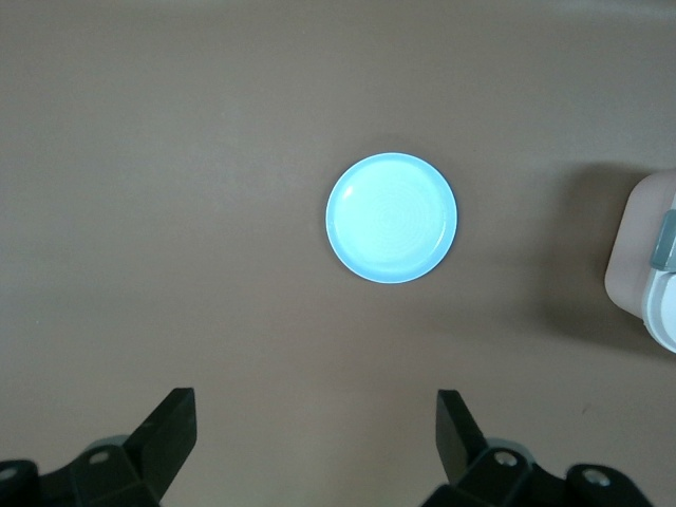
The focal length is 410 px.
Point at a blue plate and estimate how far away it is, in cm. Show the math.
Position in the image: (393, 208)
Endpoints: (326, 218), (456, 218)
Apparent size = 456 - 326 = 130 px
Physical size ~ 18.5 cm
Depth = focal length * physical size / apparent size = 410 * 18.5 / 130 = 58.3 cm
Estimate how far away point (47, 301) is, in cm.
66.7
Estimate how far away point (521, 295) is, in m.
0.60
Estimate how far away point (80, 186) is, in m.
0.64
